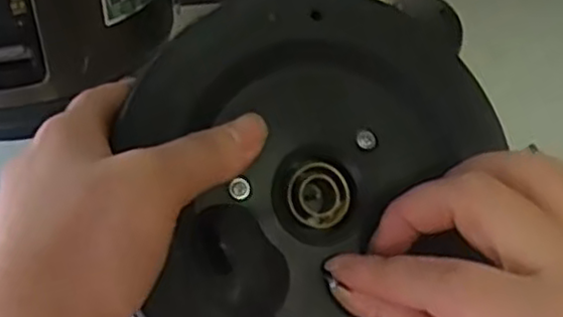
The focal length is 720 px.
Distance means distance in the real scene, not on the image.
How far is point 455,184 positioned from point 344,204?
0.165 feet

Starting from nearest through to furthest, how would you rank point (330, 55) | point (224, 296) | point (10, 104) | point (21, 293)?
point (21, 293), point (224, 296), point (330, 55), point (10, 104)

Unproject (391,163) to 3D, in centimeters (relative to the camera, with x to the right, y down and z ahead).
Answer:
(4.1, 0.2, 27.4)

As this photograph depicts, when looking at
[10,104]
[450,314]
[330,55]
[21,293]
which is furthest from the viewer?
[10,104]

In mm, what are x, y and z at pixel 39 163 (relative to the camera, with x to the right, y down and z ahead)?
(-74, 1, 217)

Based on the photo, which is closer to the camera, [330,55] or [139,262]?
[139,262]

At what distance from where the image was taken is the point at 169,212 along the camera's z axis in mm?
209

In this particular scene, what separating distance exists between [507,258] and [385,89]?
0.081 meters

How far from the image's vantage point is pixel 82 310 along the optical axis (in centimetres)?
18.8

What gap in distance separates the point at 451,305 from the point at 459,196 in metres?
0.034

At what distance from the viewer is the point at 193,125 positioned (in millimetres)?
248

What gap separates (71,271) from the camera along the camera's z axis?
0.191 m

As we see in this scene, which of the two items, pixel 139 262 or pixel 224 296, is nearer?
pixel 139 262

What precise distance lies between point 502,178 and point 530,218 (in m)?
0.016

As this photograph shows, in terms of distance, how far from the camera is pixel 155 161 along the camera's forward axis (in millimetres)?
208

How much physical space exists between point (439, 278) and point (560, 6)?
61.9cm

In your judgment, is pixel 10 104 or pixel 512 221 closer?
pixel 512 221

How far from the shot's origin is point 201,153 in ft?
0.754

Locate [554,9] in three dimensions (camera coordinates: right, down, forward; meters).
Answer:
(0.275, -0.150, 0.752)

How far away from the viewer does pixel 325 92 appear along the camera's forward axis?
0.269 meters

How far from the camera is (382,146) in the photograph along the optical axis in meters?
0.273

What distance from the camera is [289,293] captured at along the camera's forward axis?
25.1cm
